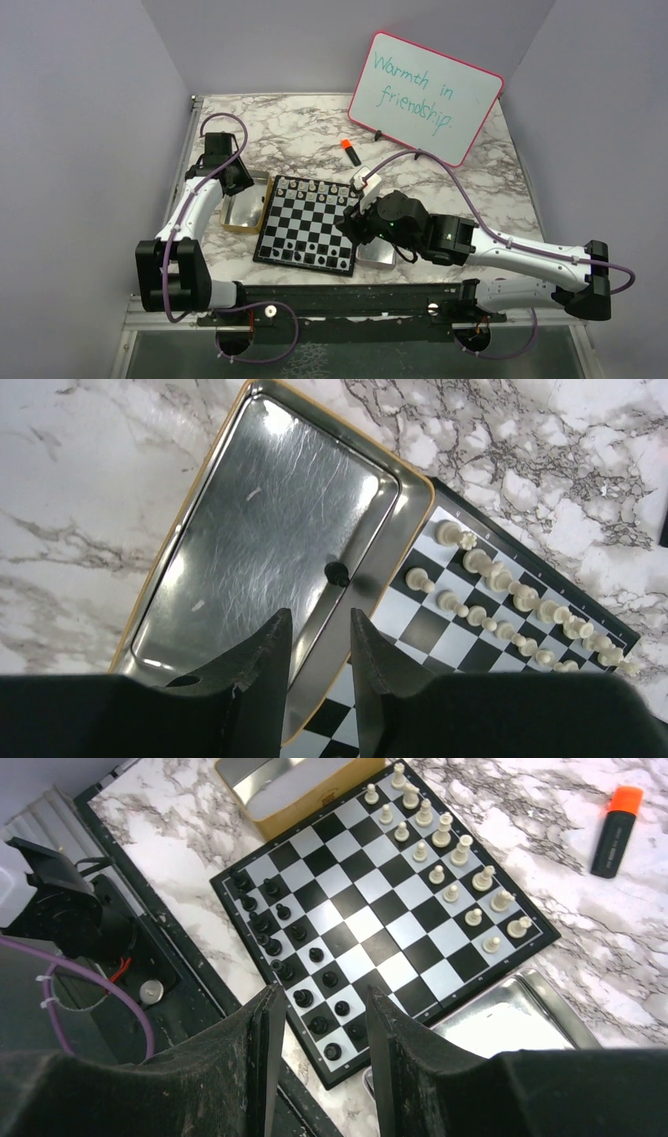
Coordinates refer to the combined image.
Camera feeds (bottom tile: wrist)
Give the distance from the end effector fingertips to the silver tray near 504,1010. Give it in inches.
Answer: 10.4 inches
